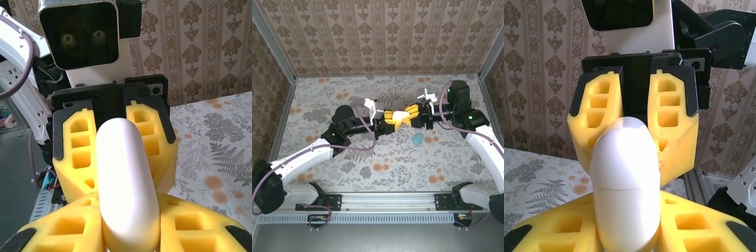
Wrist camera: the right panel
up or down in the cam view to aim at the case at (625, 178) Nudge it up.
